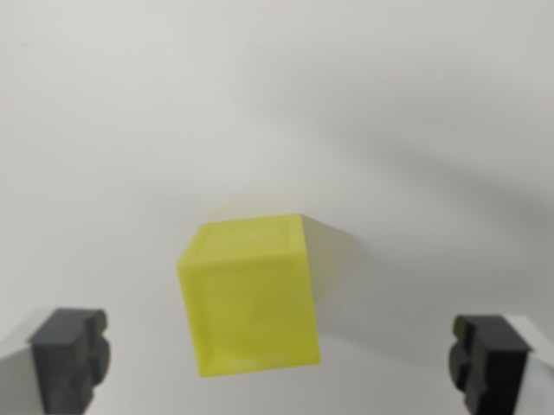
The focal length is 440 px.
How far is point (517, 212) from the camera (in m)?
0.226
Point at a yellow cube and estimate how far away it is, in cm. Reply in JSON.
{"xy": [243, 268], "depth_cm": 17.9}
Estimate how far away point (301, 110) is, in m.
0.213
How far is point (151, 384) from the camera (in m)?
0.251
